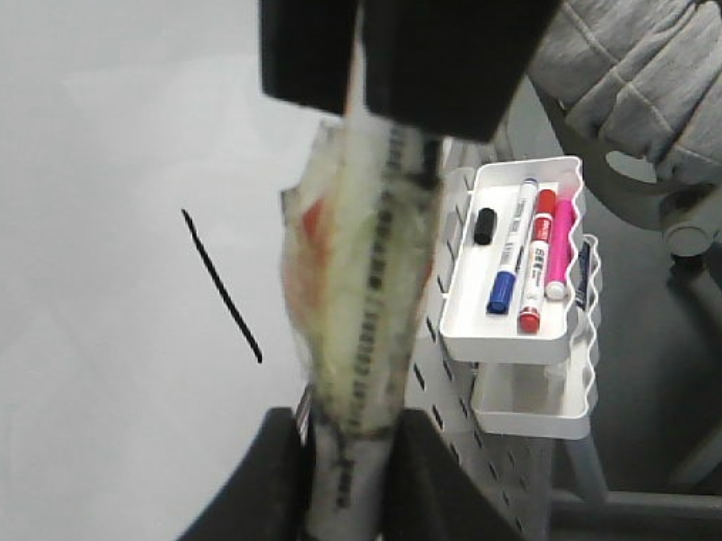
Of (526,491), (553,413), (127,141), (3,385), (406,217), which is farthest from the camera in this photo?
(526,491)

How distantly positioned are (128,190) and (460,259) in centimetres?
37.1

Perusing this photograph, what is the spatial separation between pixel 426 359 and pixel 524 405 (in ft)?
0.38

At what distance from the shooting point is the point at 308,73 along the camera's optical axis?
9.7cm

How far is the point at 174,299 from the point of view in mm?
218

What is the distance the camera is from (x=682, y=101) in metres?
0.56

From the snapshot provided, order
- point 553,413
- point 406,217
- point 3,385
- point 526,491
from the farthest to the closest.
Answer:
1. point 526,491
2. point 553,413
3. point 3,385
4. point 406,217

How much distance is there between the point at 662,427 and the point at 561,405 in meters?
0.76

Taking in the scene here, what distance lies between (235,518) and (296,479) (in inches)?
0.62

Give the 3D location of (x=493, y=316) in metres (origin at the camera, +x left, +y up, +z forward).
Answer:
(-0.094, -0.033, 0.500)

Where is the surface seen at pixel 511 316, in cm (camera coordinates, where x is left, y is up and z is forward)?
(-10.6, -3.2, 49.4)

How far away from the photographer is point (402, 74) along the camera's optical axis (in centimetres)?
8.2

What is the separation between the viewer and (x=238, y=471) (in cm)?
9.1

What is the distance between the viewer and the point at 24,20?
0.18m

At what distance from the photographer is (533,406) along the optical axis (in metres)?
0.53

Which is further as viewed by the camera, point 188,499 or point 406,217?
point 188,499

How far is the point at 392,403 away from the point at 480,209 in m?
0.50

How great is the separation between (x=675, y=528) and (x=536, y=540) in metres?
0.57

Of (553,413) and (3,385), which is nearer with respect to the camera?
(3,385)

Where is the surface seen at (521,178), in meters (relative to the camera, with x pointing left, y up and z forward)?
(-0.136, 0.078, 0.596)

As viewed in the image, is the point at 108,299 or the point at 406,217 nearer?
the point at 406,217

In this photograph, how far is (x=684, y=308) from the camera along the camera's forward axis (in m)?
1.34

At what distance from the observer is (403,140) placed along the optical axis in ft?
0.28
